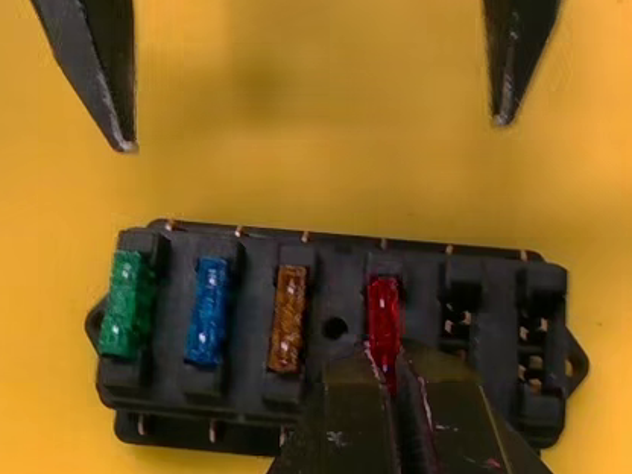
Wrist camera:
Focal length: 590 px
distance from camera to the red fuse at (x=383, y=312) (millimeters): 112
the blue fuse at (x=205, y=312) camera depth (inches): 4.6
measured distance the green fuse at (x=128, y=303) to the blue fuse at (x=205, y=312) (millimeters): 15
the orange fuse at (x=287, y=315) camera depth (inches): 4.6
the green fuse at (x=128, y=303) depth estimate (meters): 0.116
